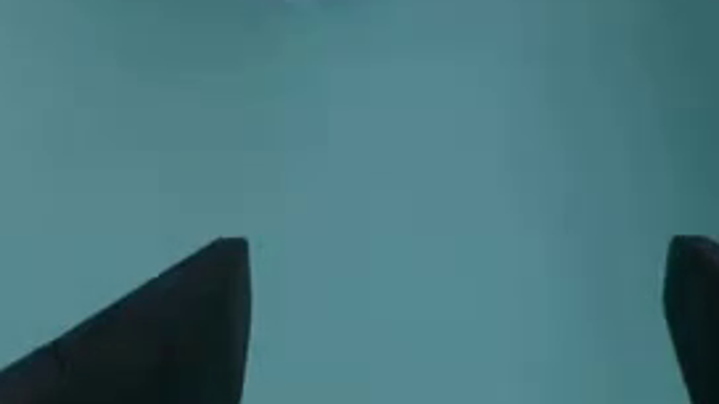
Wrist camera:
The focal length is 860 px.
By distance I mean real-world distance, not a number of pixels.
Judging from the image, how far is point (693,196) from point (136,128)? A rough figure will do.
=> 19 centimeters
What's the distance to point (286,265) from the camera position? A rough figure will do.
=> 28 centimeters
Could you check if point (709,323) is closer to the camera than 4 centimeters?
=> No
Tell me the distance from the viewpoint to point (6,355). A rough figure will do.
=> 26 centimeters
How far is it from point (6,355) over to point (715,186)? A rough figure will do.
=> 24 centimeters
Distance of point (715,186) from the lens? A rough figure will do.
=> 29 centimeters
Where along the depth axis is point (693,196), counting from the camera? A rough figure will do.
=> 29 centimeters
Calculate the distance from point (709,323) to point (286,265). A rough figure will do.
=> 19 centimeters
